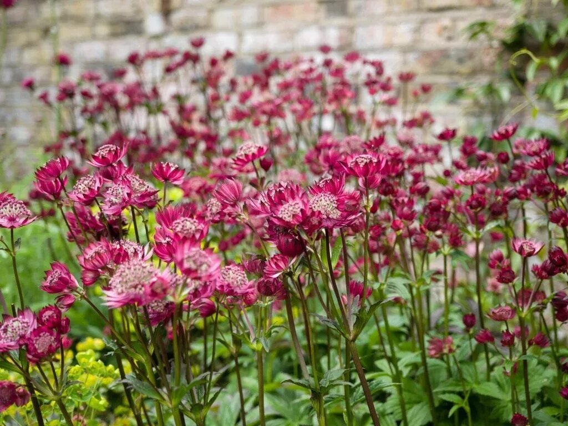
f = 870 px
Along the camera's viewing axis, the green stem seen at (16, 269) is 21 inches out.
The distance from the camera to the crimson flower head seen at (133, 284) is 17 inches.
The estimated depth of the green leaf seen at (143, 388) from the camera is 19 inches.
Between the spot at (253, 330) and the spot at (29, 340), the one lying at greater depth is the spot at (253, 330).
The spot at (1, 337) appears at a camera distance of 19 inches.
